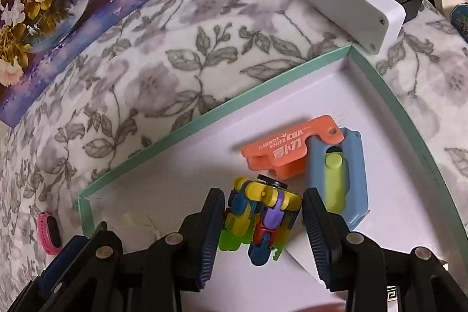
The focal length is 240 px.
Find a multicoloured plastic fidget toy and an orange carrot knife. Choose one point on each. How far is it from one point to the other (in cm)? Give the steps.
Multicoloured plastic fidget toy: at (260, 218), depth ≈ 11.0 cm
Orange carrot knife: at (289, 149), depth ≈ 15.6 cm
Difference across the image ≈ 3.6 cm
Depth difference = 15.6 - 11.0 = 4.6 cm
Total distance = sqrt(difference across the image^2 + depth difference^2) = sqrt(3.6^2 + 4.6^2) = 5.8 cm
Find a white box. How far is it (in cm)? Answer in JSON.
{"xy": [350, 4], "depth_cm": 17.5}
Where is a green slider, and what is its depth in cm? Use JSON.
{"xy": [337, 174], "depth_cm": 13.7}
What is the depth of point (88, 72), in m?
0.275
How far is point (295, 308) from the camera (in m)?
0.143
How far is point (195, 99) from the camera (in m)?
0.217
